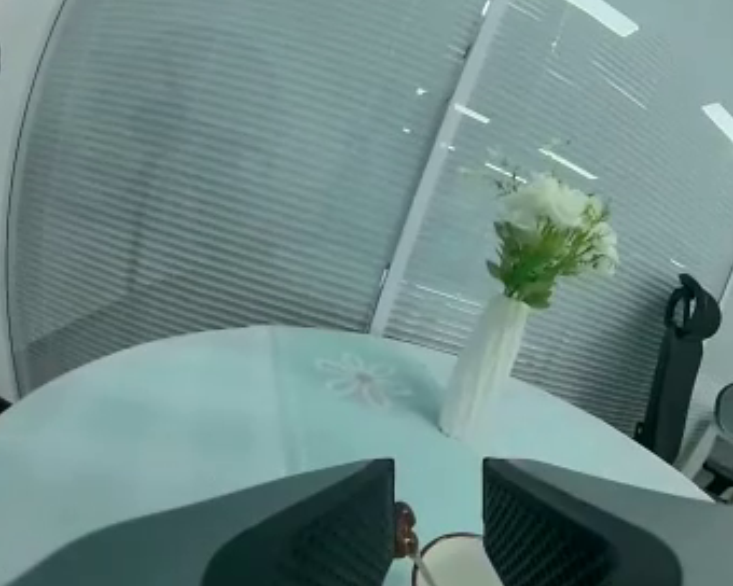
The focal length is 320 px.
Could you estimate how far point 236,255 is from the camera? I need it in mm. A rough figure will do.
712
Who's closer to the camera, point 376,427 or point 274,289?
point 376,427
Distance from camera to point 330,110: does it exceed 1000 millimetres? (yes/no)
no
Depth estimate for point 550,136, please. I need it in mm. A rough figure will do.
617
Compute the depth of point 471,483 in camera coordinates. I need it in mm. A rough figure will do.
331
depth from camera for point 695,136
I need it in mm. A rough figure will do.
573
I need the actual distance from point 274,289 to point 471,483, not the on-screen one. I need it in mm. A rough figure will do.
555
